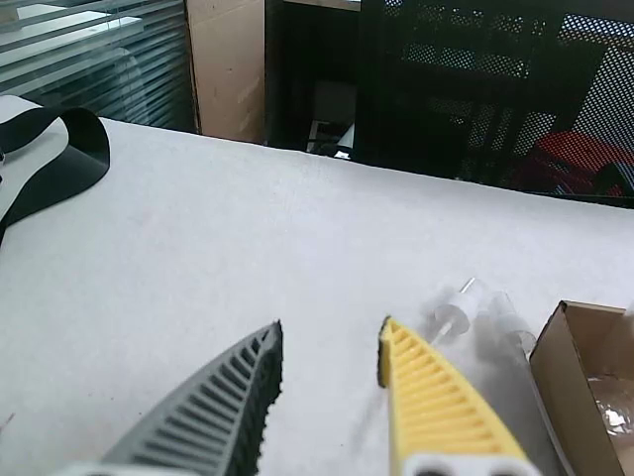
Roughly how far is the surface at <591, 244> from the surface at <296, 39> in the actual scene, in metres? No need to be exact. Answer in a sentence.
Measured in 3D, the distance from the surface at <591, 244> to the surface at <296, 39> is 1.74 metres.

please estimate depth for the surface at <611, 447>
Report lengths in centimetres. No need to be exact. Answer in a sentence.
Seen from the camera, the surface at <611, 447> lies at a depth of 19 centimetres.

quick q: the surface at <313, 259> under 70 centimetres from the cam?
yes

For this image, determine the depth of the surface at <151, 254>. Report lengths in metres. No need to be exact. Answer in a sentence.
The surface at <151, 254> is at a depth of 0.35 metres.

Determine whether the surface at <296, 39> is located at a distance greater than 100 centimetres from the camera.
yes

